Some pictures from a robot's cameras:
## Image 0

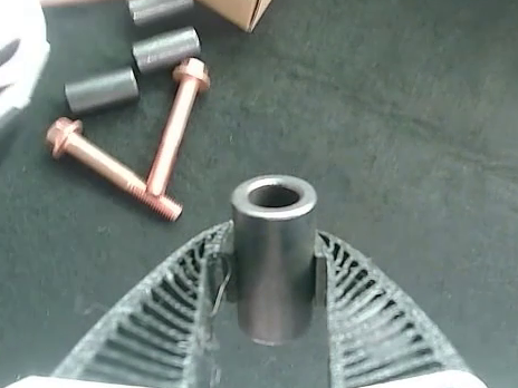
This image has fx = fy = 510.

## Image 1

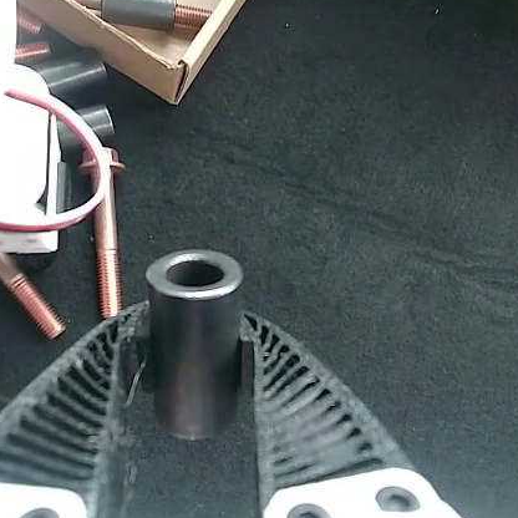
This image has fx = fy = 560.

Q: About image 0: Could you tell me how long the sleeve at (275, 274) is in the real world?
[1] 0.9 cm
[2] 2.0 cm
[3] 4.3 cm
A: [3]
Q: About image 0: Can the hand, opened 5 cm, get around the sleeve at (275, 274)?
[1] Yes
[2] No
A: [1]
